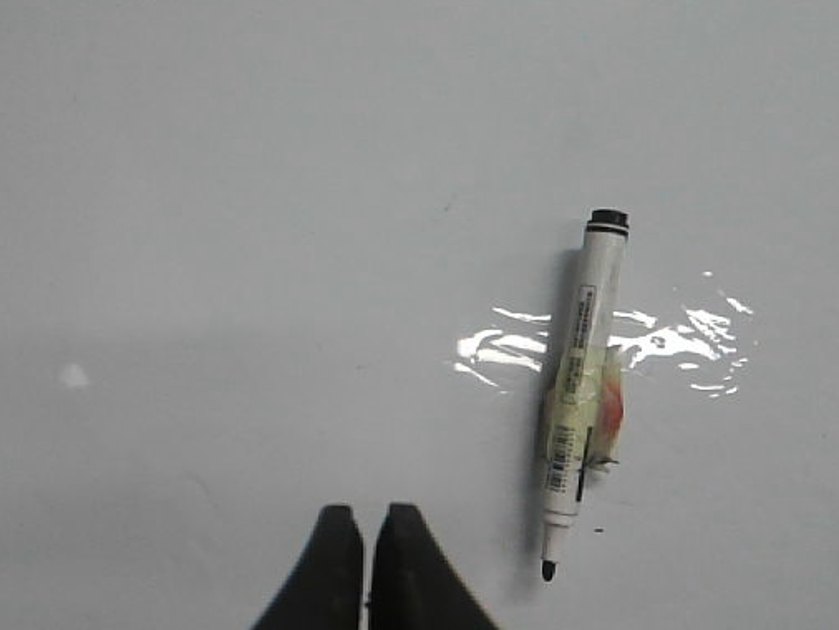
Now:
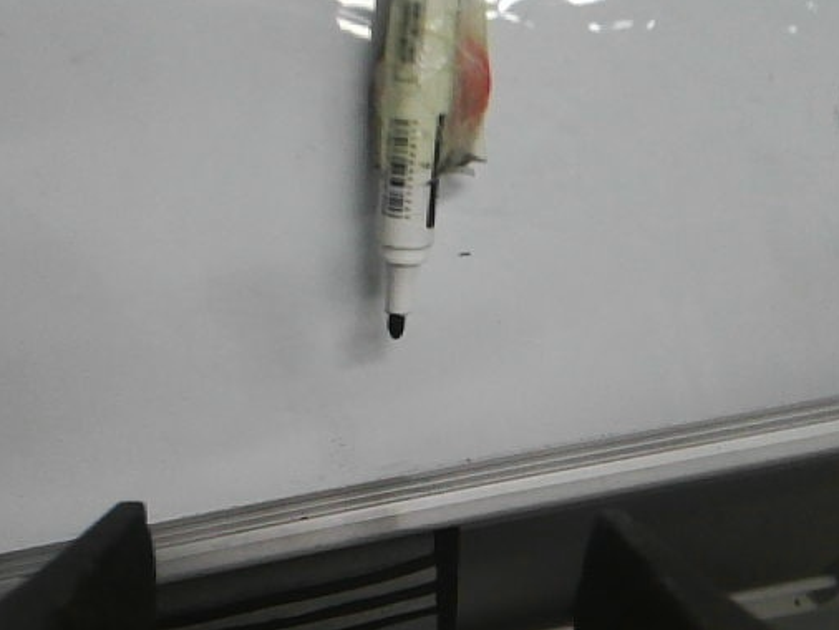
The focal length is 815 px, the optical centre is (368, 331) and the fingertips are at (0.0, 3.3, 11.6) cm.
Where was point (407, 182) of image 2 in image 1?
[565, 468]
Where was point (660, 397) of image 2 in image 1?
out of view
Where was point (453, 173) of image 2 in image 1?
[594, 469]
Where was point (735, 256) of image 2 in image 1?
[804, 564]
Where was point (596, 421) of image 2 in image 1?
out of view
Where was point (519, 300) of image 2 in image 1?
[639, 573]
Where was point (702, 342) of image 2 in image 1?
out of view
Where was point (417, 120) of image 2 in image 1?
[574, 428]
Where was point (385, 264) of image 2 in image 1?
[543, 524]
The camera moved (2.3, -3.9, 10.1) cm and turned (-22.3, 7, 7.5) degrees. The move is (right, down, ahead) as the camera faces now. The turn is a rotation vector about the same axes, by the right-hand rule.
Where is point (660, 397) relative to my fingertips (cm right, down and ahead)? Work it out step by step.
Same point in image 1: out of view, so can't triangulate
Depth by eye ≈ 25.4 cm
Right of the camera = (x − centre x) × depth ÷ focal length = (660 − 368) × 25.4 ÷ 815 = 9.1 cm
Down from the camera = (y − centre y) × depth ÷ focal length = (397 − 331) × 25.4 ÷ 815 = 2.1 cm
From the fingertips = (right, down, depth) − fingertips = (9.1, 2.1, 25.4) − (0.0, 3.3, 11.6) = (9.1, -1.2, 13.8) cm
Between the fingers? no
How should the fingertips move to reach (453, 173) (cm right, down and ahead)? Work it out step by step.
Same point in image 1: (594, 469)
Lens distortion: small
With the camera's turn undone = (594, 469) rotated by (22.3, -7, -7.5) degrees = (487, 124)
Shift in y = 124 − 173 = -49 px
Pixels from centre = 124 − 331 = -207 px
Depth = (focal length × move down − pixels from centre × move ahead) ÷ shift = (815 × (-3.9) − (-207) × 10.1) ÷ (-49) = (-3178.5 − (-2090.7)) ÷ (-49) = -1087.8 ÷ (-49) = 22.2 cm
Right of the camera = (x − centre x) × depth ÷ focal length = (453 − 368) × 22.2 ÷ 815 = 2.3 cm
Down from the camera = (y − centre y) × depth ÷ focal length = (173 − 331) × 22.2 ÷ 815 = -4.3 cm
From the fingertips = (right, down, depth) − fingertips = (2.3, -4.3, 22.2) − (0.0, 3.3, 11.6) = (2.3, -7.6, 10.6) cm
Between the fingers? no
